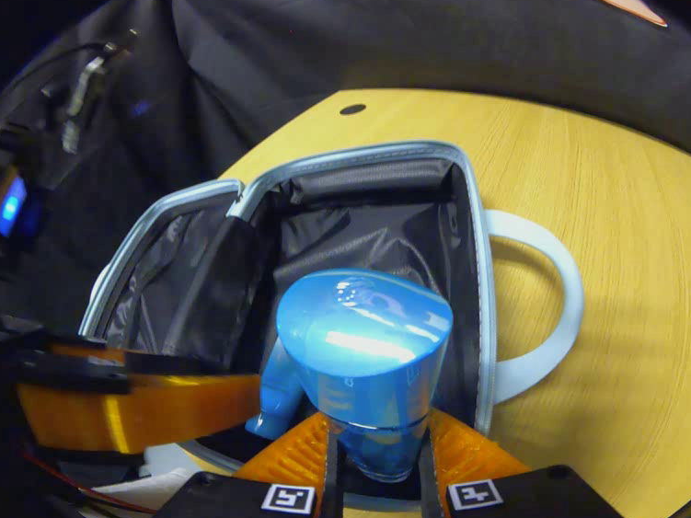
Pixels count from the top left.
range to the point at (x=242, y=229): 27.7 cm
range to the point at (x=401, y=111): 50.6 cm
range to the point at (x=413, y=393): 6.8 cm
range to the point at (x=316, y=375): 6.7 cm
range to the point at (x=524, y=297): 22.0 cm
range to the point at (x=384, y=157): 27.3 cm
